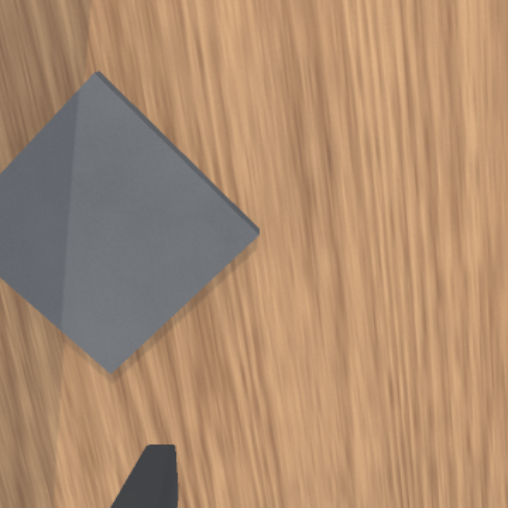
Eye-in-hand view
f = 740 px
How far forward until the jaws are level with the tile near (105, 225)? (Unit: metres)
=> Looks like 0.118 metres.
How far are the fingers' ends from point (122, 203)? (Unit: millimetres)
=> 131 millimetres away.
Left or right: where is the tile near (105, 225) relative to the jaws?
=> Left!
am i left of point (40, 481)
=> No
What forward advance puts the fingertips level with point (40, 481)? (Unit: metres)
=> 0.123 metres ahead.
